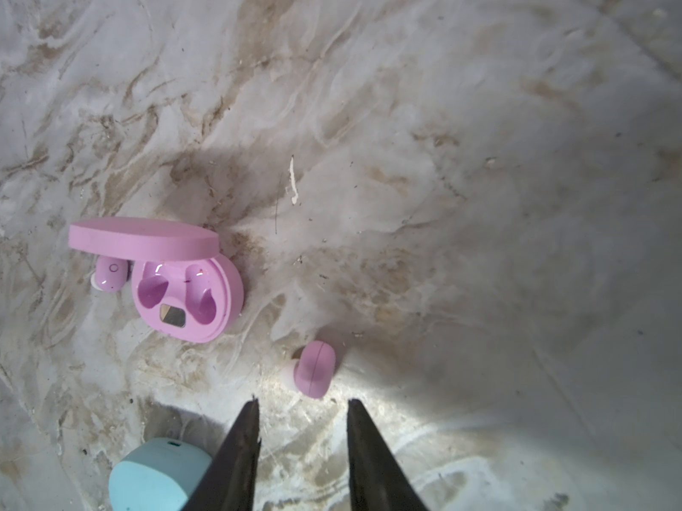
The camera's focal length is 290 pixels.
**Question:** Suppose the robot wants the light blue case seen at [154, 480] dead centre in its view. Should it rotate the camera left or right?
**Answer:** left

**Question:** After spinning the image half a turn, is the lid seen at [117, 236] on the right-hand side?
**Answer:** yes

